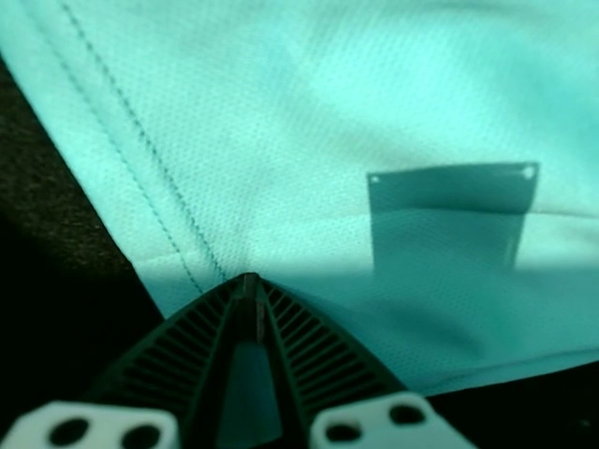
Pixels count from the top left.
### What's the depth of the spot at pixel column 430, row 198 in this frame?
12.4 centimetres

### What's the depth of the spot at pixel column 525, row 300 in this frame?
13.7 centimetres

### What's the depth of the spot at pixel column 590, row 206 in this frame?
12.8 centimetres

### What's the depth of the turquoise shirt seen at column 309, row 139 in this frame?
11.5 centimetres

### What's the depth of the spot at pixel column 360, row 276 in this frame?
12.8 centimetres

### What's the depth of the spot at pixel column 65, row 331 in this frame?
13.6 centimetres

